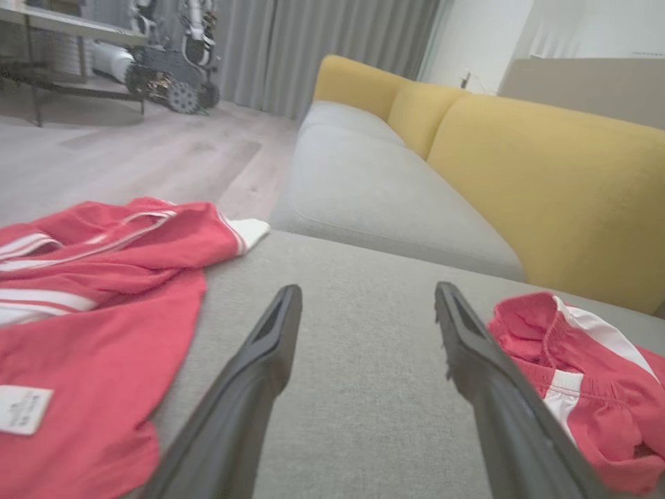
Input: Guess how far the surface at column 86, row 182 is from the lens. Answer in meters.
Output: Approx. 1.28m.
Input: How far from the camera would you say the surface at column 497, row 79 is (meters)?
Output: Approx. 1.75m.
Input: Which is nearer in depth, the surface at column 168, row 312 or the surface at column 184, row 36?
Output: The surface at column 168, row 312.
